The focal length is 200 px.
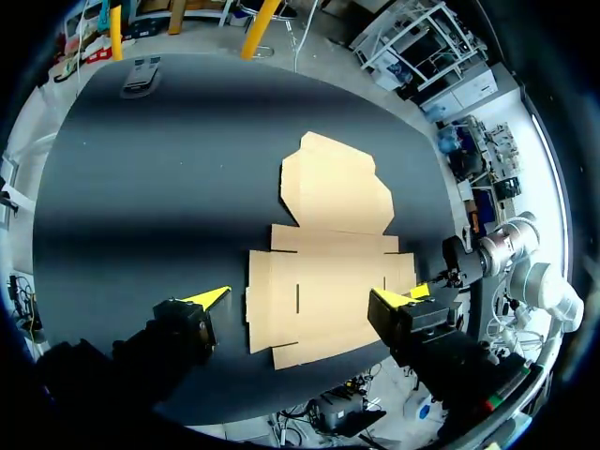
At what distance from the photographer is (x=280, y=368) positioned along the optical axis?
0.757 feet

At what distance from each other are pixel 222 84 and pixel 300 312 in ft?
1.364

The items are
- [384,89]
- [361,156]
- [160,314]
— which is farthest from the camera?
[384,89]

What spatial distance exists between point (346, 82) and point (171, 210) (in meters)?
2.362

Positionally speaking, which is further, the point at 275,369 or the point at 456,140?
the point at 456,140

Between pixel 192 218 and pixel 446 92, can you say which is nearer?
pixel 192 218

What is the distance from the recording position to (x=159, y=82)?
226 millimetres

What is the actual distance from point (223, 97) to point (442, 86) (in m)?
4.062

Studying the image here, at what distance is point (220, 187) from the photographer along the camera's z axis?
254mm

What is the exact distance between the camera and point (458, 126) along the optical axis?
289.5 centimetres

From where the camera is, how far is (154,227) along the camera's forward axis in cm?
20.0

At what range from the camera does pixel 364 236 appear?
353 mm

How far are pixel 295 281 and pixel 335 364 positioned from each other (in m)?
0.173

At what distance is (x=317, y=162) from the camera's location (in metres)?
0.339

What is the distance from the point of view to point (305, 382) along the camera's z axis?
9.47 inches

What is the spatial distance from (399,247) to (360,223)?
0.133 m

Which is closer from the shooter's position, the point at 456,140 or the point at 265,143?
the point at 265,143

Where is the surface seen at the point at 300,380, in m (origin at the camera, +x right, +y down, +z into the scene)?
(-0.002, 0.254, 0.238)

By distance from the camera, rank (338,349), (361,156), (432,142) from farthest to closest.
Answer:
(432,142)
(361,156)
(338,349)

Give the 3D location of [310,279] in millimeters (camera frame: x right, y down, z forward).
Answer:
(13, 89, 285)

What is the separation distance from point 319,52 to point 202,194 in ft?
8.486

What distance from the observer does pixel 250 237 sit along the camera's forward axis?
0.852 ft

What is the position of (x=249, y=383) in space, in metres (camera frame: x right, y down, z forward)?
(-0.075, 0.236, 0.204)
